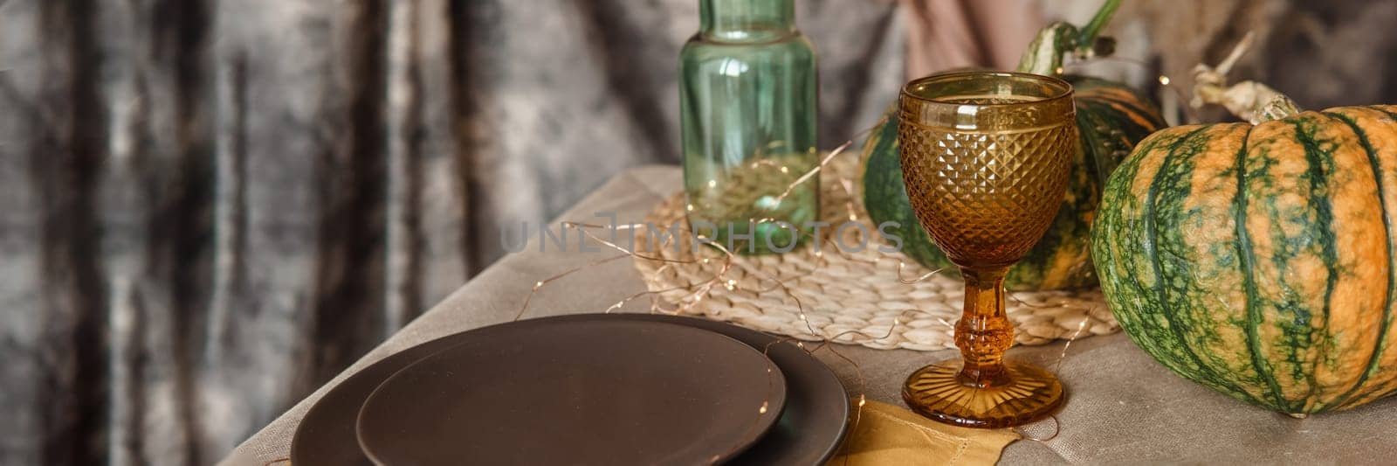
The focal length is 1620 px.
Camera-to-pixel (1294, 358) range? Answer in centimeters. 75.0 cm
How far is the goblet base at (985, 399) from pixel (1294, 358)? Answer in centimeters. 14.9 cm
From where the camera stands, is pixel (755, 213) or the pumpkin stem at (1240, 93) closer? The pumpkin stem at (1240, 93)
